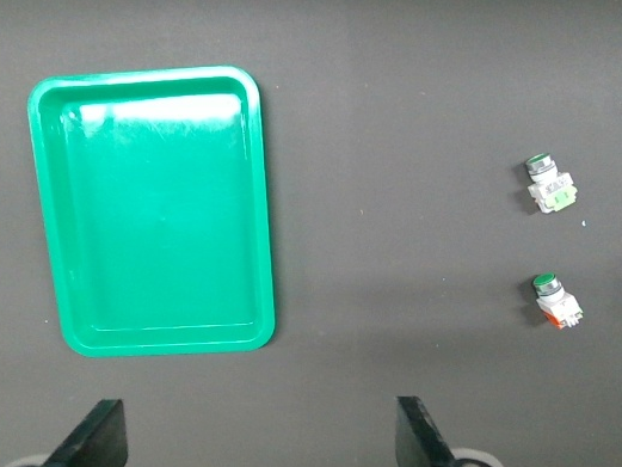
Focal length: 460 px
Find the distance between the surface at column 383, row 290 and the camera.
roughly 581 mm
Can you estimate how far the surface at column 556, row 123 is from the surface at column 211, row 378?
roughly 525 mm
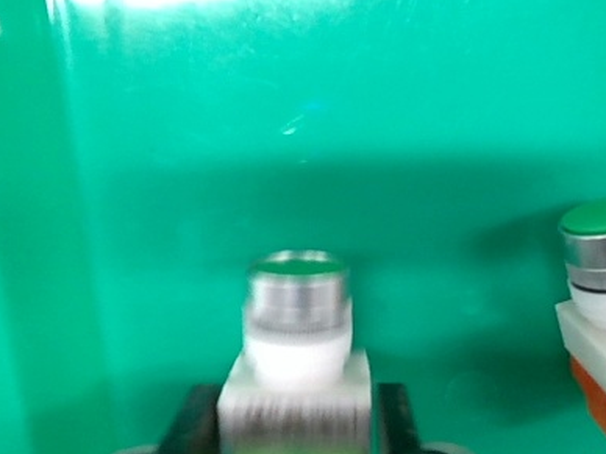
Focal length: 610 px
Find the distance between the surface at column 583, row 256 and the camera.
roughly 145 mm
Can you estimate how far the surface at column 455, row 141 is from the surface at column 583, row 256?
roughly 45 mm
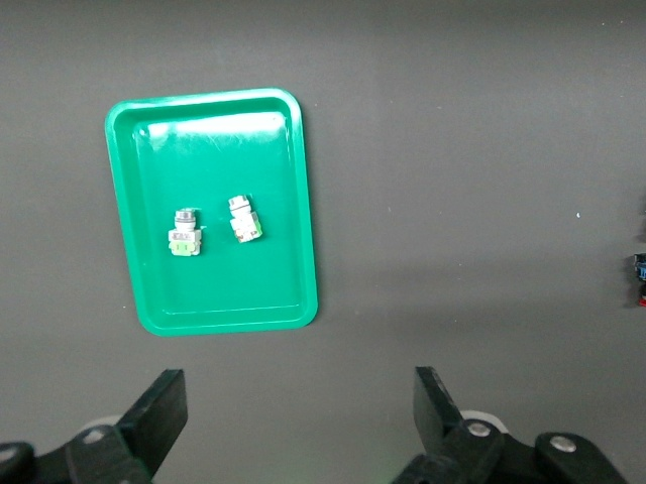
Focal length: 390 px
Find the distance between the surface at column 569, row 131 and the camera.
roughly 531 mm
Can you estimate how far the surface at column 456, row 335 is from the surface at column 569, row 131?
roughly 329 mm
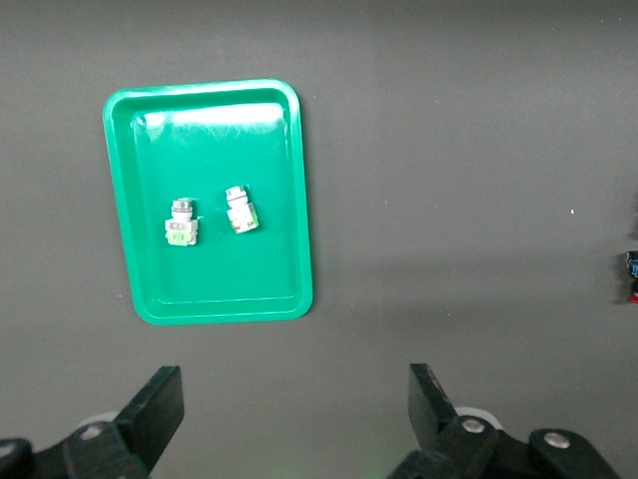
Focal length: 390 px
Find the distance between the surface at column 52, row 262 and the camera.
roughly 591 mm
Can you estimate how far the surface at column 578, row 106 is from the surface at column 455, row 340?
roughly 373 mm
